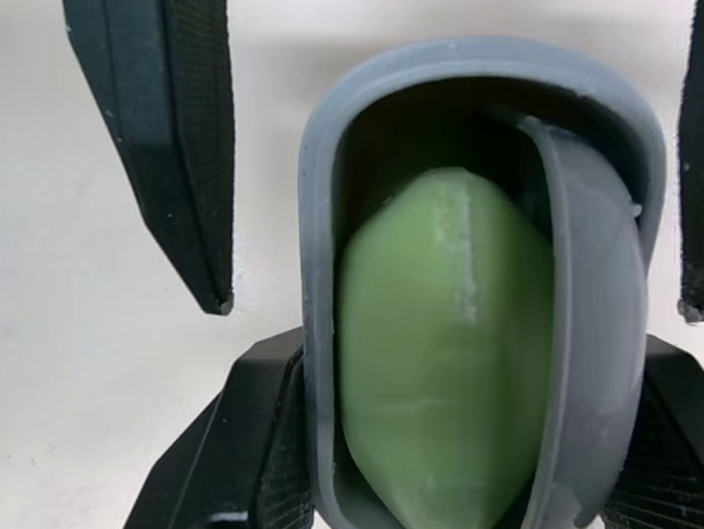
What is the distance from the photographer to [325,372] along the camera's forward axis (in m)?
0.07

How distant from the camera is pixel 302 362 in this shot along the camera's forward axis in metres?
0.07

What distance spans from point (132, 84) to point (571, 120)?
0.05m

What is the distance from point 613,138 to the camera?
0.231ft

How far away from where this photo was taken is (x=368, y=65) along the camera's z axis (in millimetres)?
66

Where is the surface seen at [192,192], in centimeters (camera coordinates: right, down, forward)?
(-1.9, -0.9, 7.2)

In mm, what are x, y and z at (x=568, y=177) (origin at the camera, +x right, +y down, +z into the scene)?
(24, -9, 62)

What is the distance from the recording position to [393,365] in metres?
0.06

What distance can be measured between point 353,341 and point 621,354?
0.03 metres

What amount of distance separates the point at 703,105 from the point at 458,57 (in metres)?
0.04

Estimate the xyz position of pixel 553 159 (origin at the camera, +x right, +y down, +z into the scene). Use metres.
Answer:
(0.022, -0.011, 0.062)

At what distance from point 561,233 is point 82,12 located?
0.186 feet

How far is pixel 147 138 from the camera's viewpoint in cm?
6.9

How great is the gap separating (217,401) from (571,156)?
0.05 m

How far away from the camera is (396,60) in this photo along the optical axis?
64 millimetres

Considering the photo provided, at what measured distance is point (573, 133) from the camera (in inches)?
2.67

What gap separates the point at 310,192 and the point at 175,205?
17 mm

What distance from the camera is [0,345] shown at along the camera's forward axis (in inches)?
6.44
